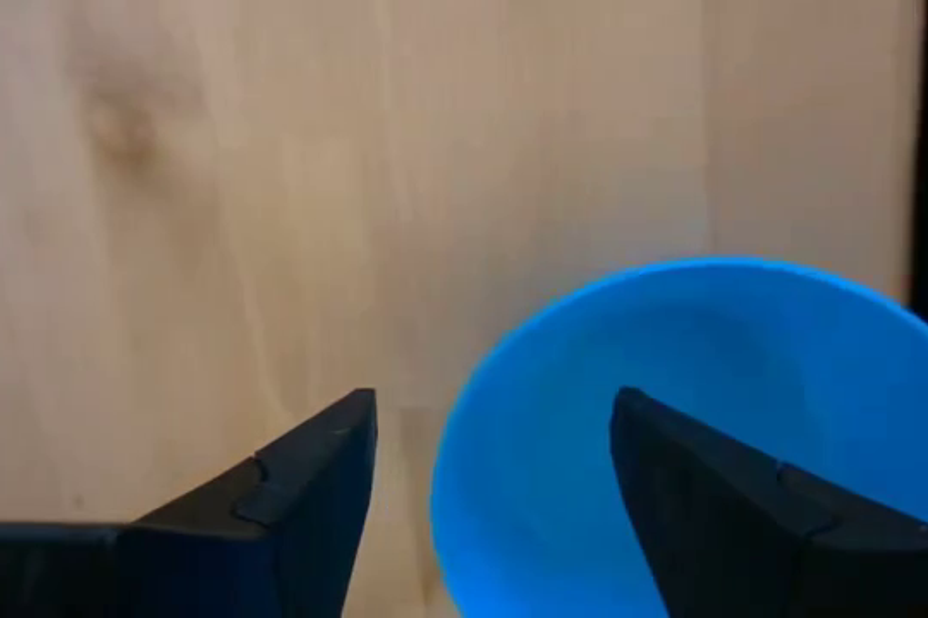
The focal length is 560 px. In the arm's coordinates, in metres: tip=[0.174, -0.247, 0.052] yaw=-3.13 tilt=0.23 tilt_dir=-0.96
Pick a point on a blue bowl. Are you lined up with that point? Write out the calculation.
Blue bowl: at (746, 369)
Spot straight below the gripper: (485, 341)
Gap right in the picture ~ 0.071 m
Gap up in the picture ~ -0.003 m
Picture right, in the arm's axes = (cos(yaw), sin(yaw)) = (cos(-3.13), sin(-3.13)) = (-1.000, -0.012)
Picture up, in the arm's axes = (-sin(yaw), cos(yaw)) = (0.012, -1.000)
Move = gap right * picture right + gap up * picture up = 0.071 * (-1.000, -0.012) + (-0.003) * (0.012, -1.000) = (-0.071, 0.002) m
Goal = tip + move = (0.174, -0.247) + (-0.071, 0.002) = (0.103, -0.245) m
Distance to move = sqrt((-0.071)**2 + 0.002**2) = 0.071 m
Lined up (within 0.02 m)? 0.071 >= 0.02, so no
